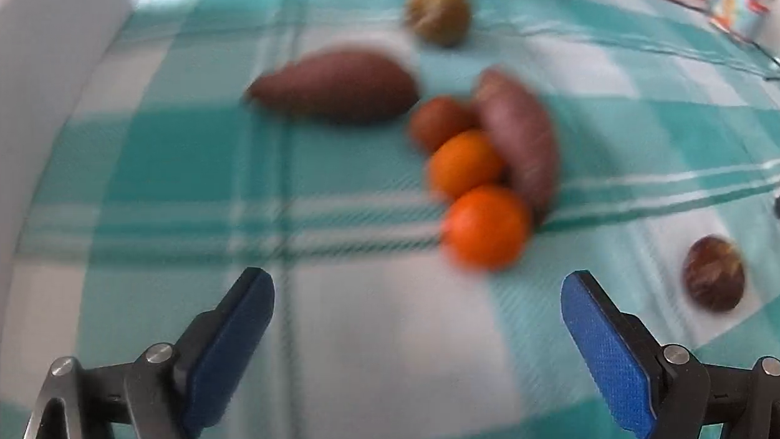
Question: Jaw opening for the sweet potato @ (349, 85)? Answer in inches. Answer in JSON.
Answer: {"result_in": 1.4}

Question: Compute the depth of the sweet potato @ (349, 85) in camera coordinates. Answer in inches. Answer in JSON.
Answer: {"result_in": 6.9}

